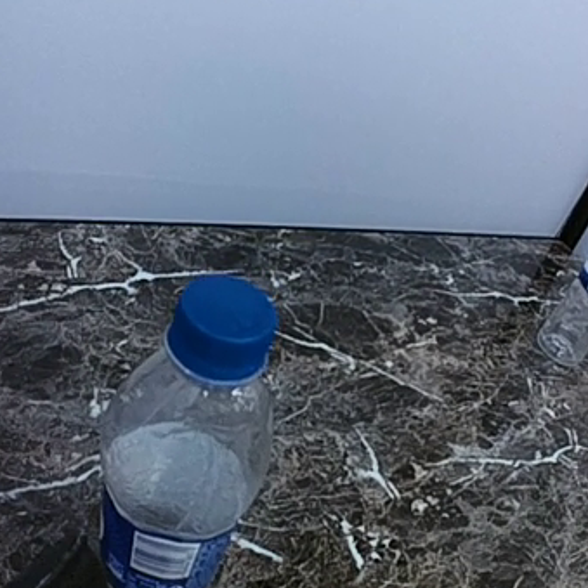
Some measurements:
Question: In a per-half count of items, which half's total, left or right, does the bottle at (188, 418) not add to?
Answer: right

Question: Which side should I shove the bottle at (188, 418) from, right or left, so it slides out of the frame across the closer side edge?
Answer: right

